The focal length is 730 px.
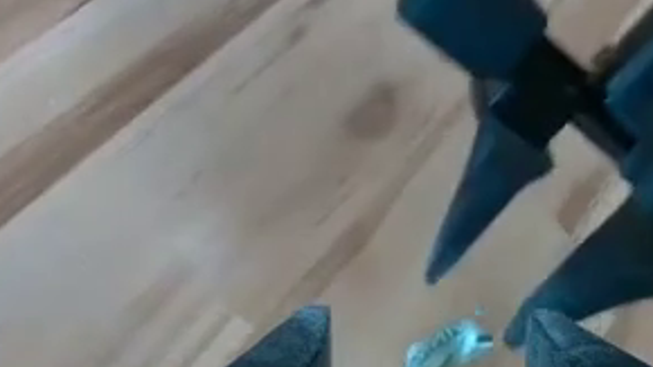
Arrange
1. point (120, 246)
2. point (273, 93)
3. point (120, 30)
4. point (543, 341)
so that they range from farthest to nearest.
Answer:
point (273, 93) → point (120, 30) → point (120, 246) → point (543, 341)

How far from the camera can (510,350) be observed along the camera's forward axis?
32.0 centimetres

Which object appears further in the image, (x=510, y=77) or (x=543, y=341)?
(x=510, y=77)

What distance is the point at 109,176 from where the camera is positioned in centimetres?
27.0

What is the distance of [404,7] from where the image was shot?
21.4 cm

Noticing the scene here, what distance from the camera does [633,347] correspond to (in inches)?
13.86

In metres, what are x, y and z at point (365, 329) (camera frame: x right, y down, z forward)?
(0.016, 0.060, 0.294)

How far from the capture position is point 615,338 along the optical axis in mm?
348

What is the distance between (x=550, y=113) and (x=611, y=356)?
15.5cm

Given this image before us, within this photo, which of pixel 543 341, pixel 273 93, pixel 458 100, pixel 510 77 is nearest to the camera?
pixel 543 341

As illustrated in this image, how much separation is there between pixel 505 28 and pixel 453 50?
0.054ft

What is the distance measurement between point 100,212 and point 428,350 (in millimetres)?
139

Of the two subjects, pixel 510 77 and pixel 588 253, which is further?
pixel 588 253

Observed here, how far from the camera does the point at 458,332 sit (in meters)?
0.303

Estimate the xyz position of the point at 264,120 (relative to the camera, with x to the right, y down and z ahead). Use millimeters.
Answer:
(-25, -25, 304)

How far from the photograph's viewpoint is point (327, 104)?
12.57 inches

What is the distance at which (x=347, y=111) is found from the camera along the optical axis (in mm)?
322

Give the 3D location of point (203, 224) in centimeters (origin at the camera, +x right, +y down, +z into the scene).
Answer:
(-4.6, 1.6, 28.0)

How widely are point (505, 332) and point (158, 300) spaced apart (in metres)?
0.153

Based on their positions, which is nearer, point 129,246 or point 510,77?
point 510,77

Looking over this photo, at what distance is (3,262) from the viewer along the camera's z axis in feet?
0.811

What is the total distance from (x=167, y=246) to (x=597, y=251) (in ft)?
0.518
